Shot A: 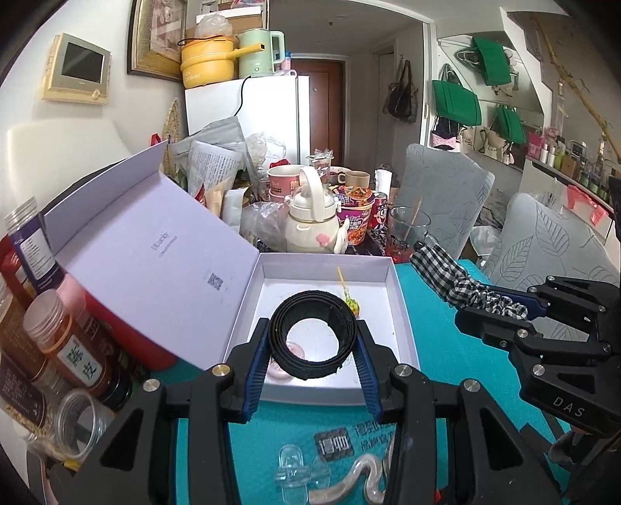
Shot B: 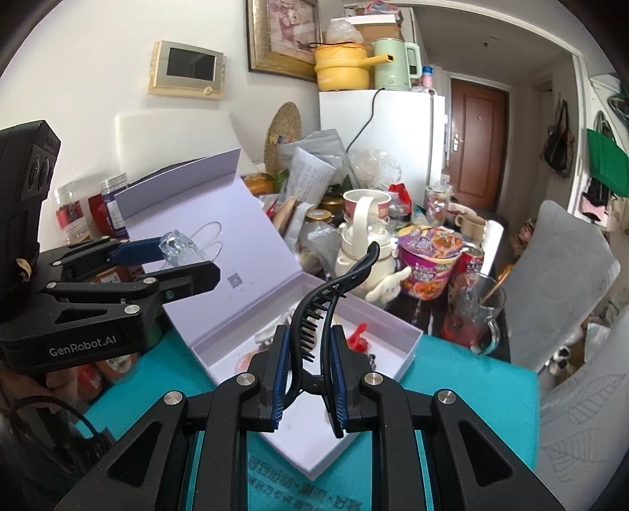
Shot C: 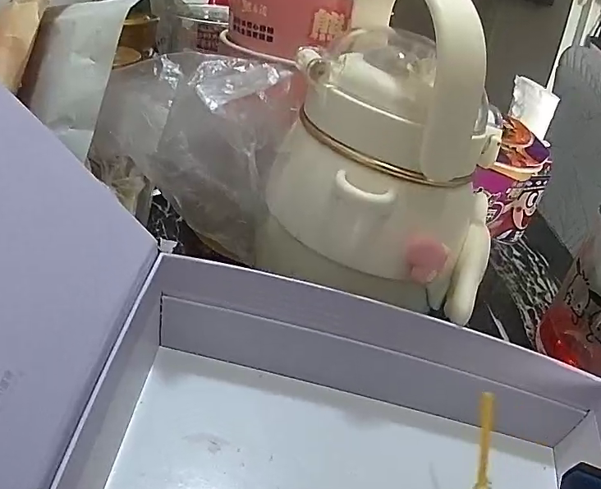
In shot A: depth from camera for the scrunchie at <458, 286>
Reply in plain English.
In camera coordinates, the scrunchie at <458, 286> has a depth of 132 mm.
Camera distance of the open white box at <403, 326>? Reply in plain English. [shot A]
The z-distance from the camera to the open white box at <403, 326> is 293 mm.
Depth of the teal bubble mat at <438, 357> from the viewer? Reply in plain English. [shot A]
The teal bubble mat at <438, 357> is at a depth of 288 mm.
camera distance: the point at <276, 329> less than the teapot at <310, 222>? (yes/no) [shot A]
Yes
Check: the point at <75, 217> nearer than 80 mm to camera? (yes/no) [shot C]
No
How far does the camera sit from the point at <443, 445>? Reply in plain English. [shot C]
Judging by eye, the point at <443, 445> is 219 mm from the camera.
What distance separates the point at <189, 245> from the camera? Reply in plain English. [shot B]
Seen from the camera, the point at <189, 245> lies at a depth of 152 mm.
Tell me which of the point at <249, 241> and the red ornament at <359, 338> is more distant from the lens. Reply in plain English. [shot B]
Of the point at <249, 241> and the red ornament at <359, 338>, the more remote from the camera is the point at <249, 241>.
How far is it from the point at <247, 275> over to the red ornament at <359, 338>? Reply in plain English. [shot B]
The red ornament at <359, 338> lies at a distance from the point at <247, 275> of about 189 mm.
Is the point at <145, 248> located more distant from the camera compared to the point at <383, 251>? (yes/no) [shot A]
No
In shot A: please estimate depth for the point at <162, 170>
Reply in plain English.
From where the picture was taken, the point at <162, 170> is about 452 mm away.
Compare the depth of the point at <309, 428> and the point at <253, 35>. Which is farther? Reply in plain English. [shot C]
Of the point at <309, 428> and the point at <253, 35>, the camera is farther from the point at <253, 35>.
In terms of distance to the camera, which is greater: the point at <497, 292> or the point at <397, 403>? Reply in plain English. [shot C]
Looking at the point at <497, 292> and the point at <397, 403>, the one further back is the point at <497, 292>.
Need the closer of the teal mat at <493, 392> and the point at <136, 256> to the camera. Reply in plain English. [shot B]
The teal mat at <493, 392> and the point at <136, 256> differ in depth, and the closer of them is the point at <136, 256>.
